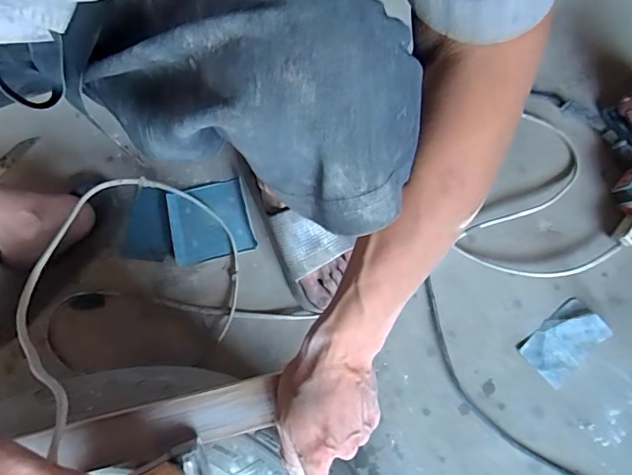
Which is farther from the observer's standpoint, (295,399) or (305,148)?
(295,399)

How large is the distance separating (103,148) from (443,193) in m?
0.598

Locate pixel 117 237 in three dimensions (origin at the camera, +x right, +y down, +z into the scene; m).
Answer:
(-0.288, -0.001, 0.672)

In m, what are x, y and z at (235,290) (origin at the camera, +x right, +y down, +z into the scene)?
(-0.113, 0.074, 0.651)

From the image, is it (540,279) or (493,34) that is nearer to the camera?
(493,34)

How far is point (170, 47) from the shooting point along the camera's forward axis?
24.4 cm

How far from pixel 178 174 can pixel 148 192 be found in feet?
0.167

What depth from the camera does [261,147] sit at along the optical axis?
0.721ft

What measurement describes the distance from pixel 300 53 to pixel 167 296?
0.522m

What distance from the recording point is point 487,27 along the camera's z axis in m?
0.219

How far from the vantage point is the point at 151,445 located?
39.2cm

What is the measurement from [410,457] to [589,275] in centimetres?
35.4

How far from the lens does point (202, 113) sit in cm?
22.6

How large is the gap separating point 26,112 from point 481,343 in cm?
74.2

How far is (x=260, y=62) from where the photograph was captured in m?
0.204

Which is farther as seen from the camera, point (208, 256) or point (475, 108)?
point (208, 256)

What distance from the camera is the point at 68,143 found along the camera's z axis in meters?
0.706

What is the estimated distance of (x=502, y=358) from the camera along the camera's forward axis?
62.7 centimetres

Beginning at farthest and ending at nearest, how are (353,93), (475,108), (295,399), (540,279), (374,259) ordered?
1. (540,279)
2. (295,399)
3. (374,259)
4. (475,108)
5. (353,93)

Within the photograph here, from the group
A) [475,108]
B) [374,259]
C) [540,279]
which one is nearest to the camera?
[475,108]

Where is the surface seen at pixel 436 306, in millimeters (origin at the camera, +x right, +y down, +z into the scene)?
(165, 94, 642)

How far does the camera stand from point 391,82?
0.216 meters

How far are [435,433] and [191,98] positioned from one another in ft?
1.772
